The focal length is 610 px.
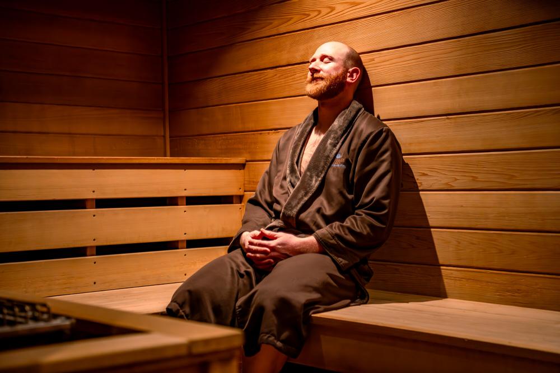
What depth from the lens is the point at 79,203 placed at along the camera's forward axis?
10.0 feet

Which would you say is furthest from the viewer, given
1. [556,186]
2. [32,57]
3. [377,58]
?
[32,57]

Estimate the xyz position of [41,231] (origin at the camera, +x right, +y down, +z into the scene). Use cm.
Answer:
(-113, 21, 291)

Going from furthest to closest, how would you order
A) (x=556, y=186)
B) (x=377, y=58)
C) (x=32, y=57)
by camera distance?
1. (x=32, y=57)
2. (x=377, y=58)
3. (x=556, y=186)

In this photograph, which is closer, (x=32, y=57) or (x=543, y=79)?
(x=543, y=79)

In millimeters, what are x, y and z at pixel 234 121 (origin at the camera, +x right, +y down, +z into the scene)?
(-270, -387, 3623)

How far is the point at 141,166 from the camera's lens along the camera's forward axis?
10.4ft

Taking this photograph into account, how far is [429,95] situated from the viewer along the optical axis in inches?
109

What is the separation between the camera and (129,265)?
3131mm

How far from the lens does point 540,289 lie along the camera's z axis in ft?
8.20

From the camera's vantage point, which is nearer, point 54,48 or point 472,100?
point 472,100

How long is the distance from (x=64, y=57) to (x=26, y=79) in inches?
10.1

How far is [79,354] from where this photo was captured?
84cm

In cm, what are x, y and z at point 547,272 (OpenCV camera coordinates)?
(108, 35, 248)

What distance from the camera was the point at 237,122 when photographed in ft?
11.8

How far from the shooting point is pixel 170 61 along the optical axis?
3.96m

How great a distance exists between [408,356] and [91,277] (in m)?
1.65

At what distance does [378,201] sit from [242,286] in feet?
2.17

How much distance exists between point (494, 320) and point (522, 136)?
0.78m

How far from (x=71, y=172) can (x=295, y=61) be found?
129cm

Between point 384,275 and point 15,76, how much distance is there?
7.58 ft

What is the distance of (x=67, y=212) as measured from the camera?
297cm
